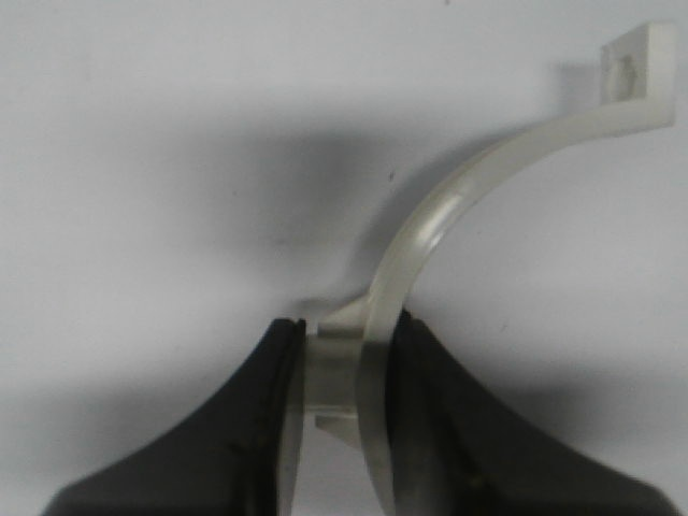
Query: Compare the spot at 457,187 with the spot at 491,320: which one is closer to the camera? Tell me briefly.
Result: Closer: the spot at 457,187
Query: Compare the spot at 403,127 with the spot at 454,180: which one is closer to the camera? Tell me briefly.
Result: Closer: the spot at 454,180
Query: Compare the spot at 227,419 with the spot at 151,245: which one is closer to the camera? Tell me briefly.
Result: Closer: the spot at 227,419
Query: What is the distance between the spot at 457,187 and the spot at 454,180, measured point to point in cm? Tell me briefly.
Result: Roughly 0.2 cm in a straight line.
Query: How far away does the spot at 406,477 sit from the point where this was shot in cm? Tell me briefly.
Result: Its depth is about 9.8 cm.
